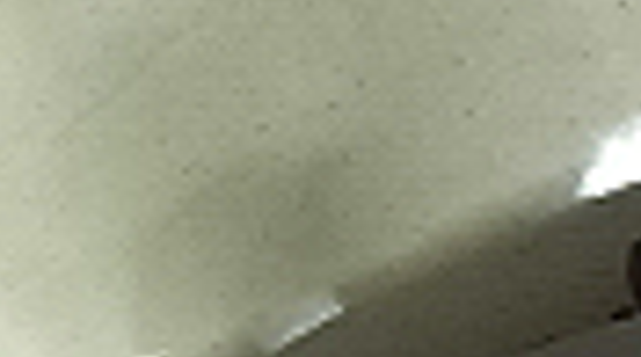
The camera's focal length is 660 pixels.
depth from camera for the surface at column 557, row 142
Use inches. Tell me briefly. That's 23.3 inches.
depth from camera for the surface at column 440, row 156
Use inches. Tell me briefly. That's 24.5 inches.
depth from camera for the surface at column 331, row 331
Use inches. Tell me briefly. That's 27.1 inches.
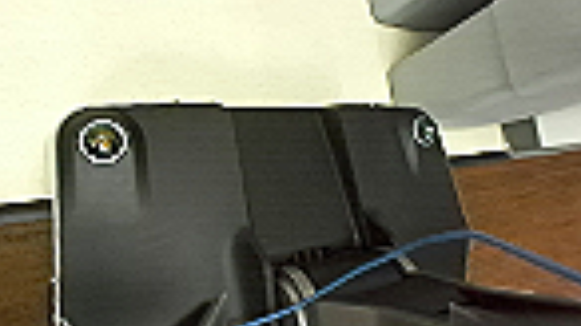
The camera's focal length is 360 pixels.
depth from camera for the surface at column 368, row 196
Use inches. Tell me briefly. That's 23.1 inches.
depth from camera for the surface at column 133, row 65
Use inches. Tell me briefly. That's 29.2 inches.
depth from camera for the surface at column 539, row 228
Use inches. Tell me briefly. That's 47.7 inches.
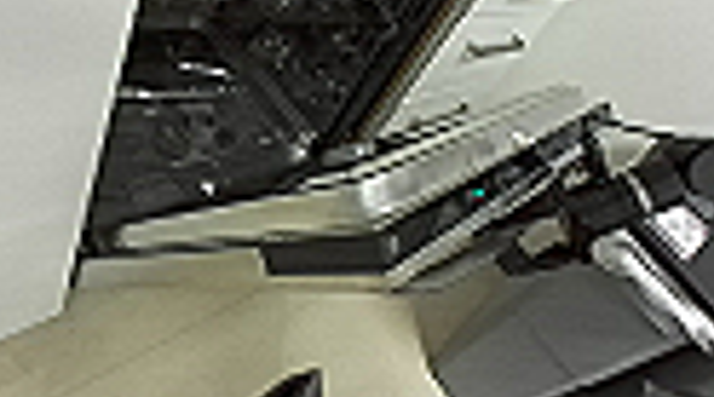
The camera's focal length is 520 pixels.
depth from camera for the surface at column 285, row 267
Use inches. Tell me briefly. That's 20.1 inches.
depth from camera for the surface at column 123, row 382
Use inches. Tell me briefly. That's 38.5 inches.
depth from camera for the surface at column 411, row 89
Use inches. Tell me briefly. That's 42.6 inches.
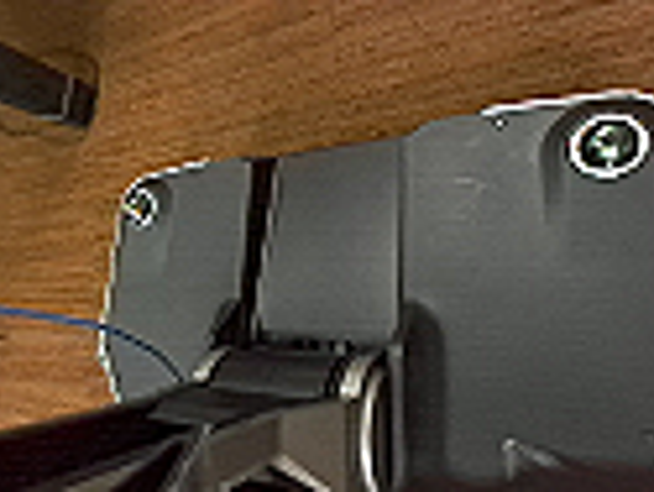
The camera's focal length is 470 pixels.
depth from camera for the surface at column 274, row 457
Use inches. Tell me briefly. That's 11.8 inches.
depth from camera for the surface at column 290, row 117
Use inches. Tell me briefly. That's 27.5 inches.
depth from camera for the surface at column 269, row 457
Use inches. Tell me briefly. That's 11.7 inches.
